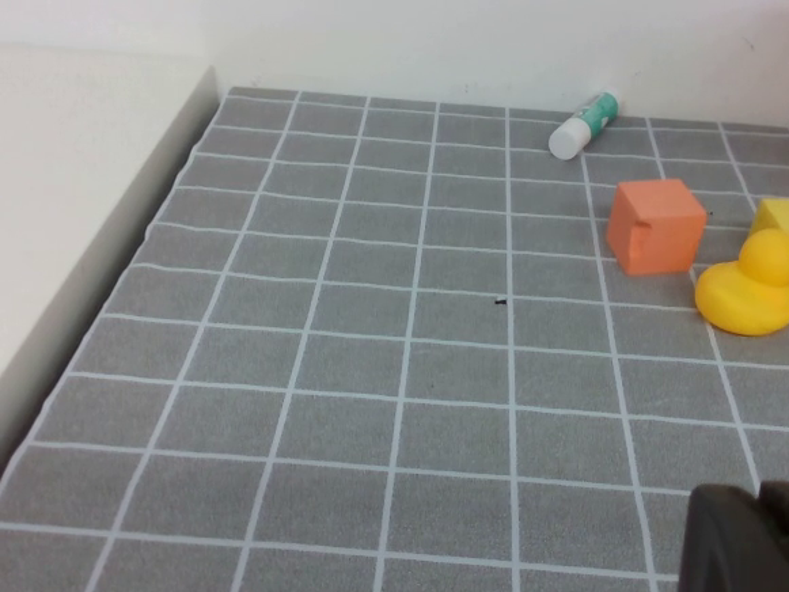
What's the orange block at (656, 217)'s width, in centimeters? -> about 5.1 cm
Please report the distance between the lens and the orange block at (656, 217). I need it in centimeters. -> about 42.0 cm
